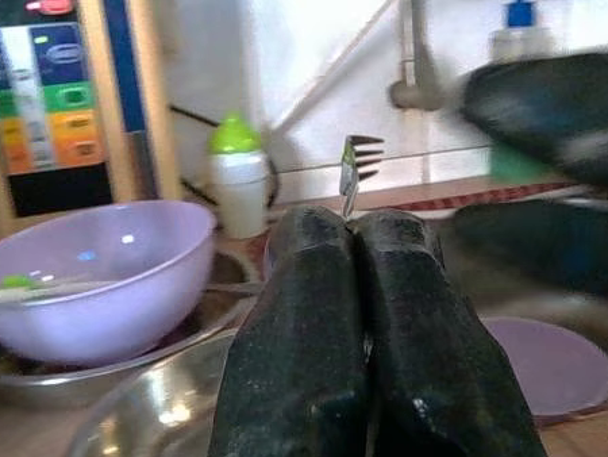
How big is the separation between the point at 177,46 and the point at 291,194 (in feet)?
0.627

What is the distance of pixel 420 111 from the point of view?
0.612 m

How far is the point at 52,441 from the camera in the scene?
0.859 feet

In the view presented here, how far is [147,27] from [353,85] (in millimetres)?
262

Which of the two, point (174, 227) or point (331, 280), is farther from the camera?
point (174, 227)

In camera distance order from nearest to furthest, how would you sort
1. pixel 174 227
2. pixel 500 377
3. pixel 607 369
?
pixel 500 377, pixel 174 227, pixel 607 369

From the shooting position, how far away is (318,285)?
70 millimetres

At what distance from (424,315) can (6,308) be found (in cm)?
25.3

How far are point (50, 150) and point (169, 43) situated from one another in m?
0.201

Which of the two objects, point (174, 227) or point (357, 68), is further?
point (357, 68)

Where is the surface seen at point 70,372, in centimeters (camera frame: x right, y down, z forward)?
(-12.3, 7.5, 28.7)

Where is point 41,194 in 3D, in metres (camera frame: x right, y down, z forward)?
(-0.188, -0.025, 0.386)

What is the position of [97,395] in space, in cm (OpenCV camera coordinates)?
(-10.4, 8.4, 27.7)

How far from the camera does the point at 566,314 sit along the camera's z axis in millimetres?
584

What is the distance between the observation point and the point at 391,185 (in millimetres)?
625

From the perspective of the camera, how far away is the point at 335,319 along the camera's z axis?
0.065 meters

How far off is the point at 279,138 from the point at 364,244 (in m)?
0.502

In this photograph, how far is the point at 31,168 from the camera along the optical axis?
1.248 feet

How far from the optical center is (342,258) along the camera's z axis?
0.078 metres

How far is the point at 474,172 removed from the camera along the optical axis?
2.123 feet

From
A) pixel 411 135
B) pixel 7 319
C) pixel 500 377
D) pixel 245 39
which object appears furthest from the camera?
pixel 411 135

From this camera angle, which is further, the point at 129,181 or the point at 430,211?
the point at 430,211

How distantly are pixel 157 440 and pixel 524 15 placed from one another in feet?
1.804
